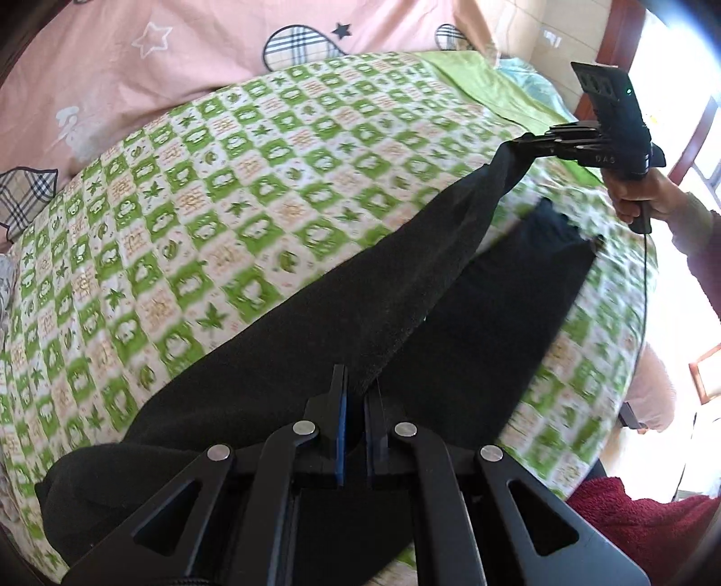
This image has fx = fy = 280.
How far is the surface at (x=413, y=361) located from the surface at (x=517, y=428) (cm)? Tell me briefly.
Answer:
The distance from the surface at (x=413, y=361) to the surface at (x=517, y=428) is 11.2 centimeters.
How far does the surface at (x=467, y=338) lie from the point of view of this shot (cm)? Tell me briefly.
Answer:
In this image, the depth of the surface at (x=467, y=338) is roughly 18.5 centimeters.
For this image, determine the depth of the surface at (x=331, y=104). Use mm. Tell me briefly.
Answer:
The distance from the camera to the surface at (x=331, y=104) is 347 millimeters.
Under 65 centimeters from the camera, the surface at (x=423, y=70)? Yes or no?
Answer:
Yes.
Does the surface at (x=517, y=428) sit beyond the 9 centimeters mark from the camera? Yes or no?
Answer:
Yes.
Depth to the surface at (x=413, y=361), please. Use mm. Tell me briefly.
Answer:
From the lens, the surface at (x=413, y=361) is about 174 millimeters away.
